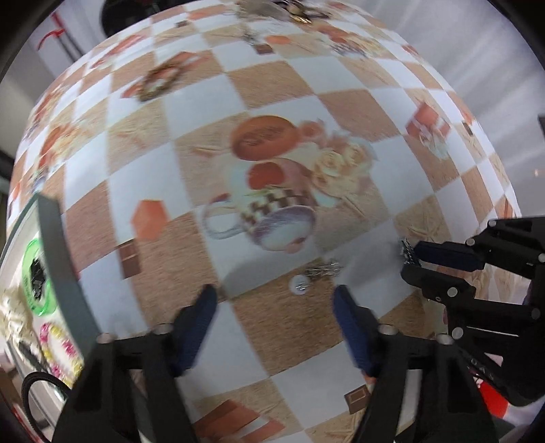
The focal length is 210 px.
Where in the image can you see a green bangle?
(35, 276)

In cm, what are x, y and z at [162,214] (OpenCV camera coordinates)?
(-7.9, -1.3, 13.3)

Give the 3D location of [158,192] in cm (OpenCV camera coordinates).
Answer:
(-8.5, -3.0, 13.5)

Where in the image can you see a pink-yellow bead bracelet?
(57,347)

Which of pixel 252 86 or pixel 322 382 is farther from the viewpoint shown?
pixel 252 86

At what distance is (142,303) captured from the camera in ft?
0.40

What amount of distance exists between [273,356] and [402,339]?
0.285 feet

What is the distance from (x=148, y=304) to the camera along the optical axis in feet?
0.40

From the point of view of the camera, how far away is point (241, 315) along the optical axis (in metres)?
0.13

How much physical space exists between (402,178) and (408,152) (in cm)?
3.4

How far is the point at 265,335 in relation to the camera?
4.92 inches

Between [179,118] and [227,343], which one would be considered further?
[179,118]

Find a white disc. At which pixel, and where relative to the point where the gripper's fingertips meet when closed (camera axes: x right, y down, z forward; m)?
(300, 283), offset (0.016, -0.003, 0.001)

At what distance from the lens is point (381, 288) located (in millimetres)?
136

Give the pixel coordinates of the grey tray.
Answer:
(57,256)

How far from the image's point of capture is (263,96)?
15.6cm

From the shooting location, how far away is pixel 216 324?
124 millimetres

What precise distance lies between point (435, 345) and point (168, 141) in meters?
0.21

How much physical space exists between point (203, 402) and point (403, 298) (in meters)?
0.17

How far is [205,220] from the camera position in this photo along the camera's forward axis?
13.5 centimetres
